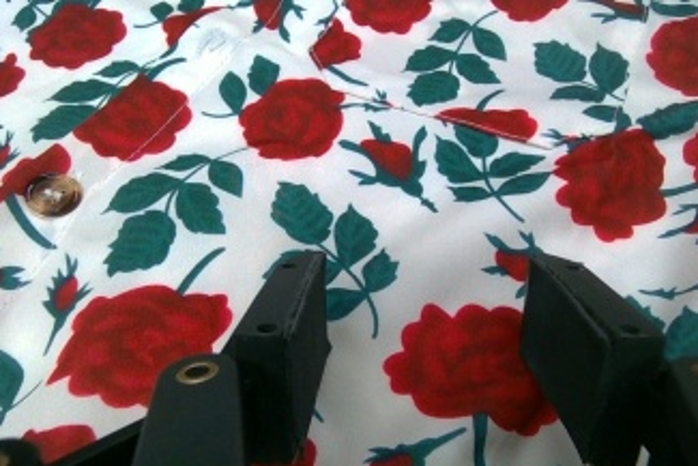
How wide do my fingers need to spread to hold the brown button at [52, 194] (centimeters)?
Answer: 1.8 centimeters
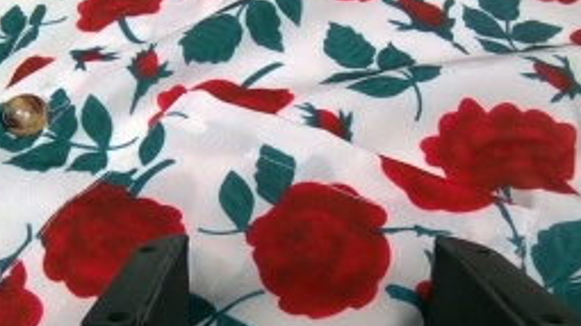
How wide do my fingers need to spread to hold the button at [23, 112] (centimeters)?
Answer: 1.2 centimeters
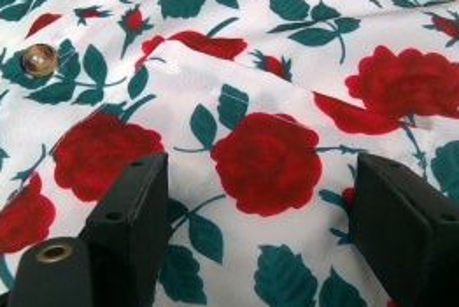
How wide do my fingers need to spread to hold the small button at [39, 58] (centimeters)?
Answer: 1.3 centimeters
